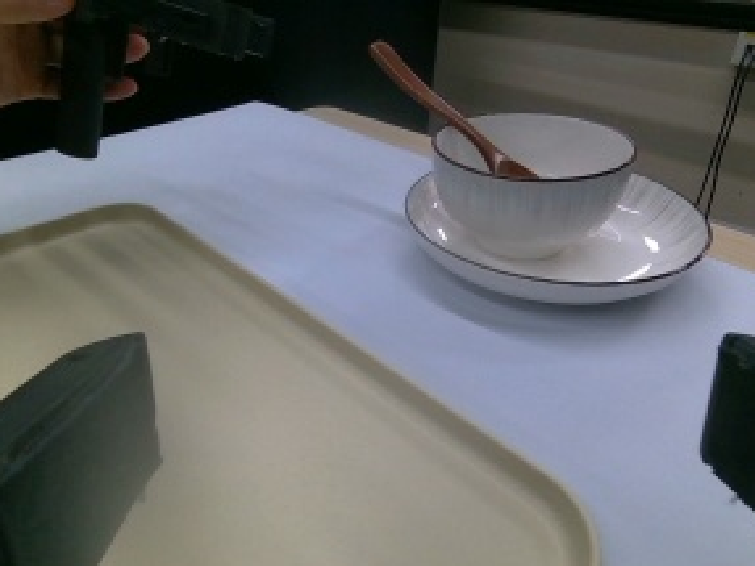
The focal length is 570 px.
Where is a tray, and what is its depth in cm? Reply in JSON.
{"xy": [343, 514], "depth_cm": 20.6}
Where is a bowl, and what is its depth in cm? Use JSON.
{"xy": [524, 217], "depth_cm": 30.0}
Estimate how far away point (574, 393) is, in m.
0.262
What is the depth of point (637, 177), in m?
0.387
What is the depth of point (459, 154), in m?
0.357
